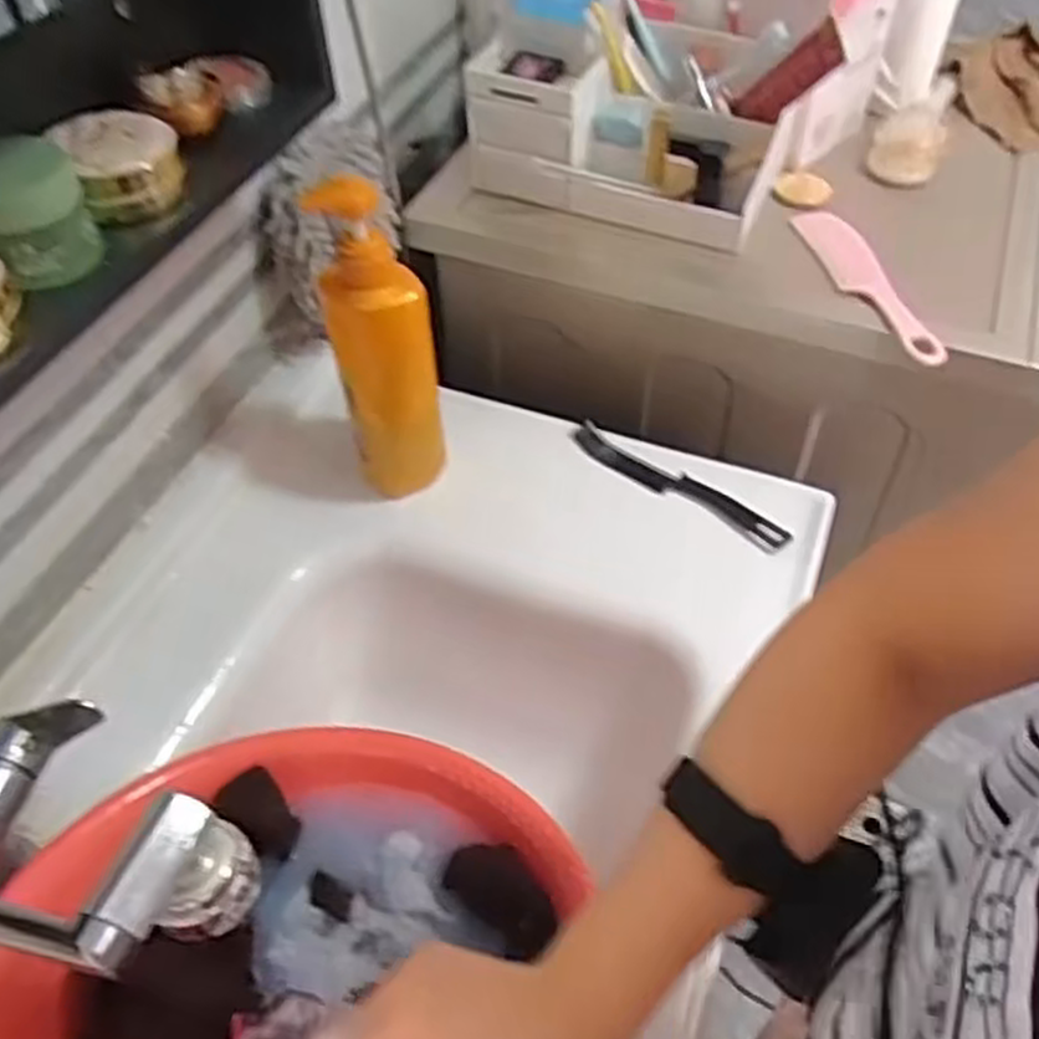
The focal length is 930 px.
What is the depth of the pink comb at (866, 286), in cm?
77.6
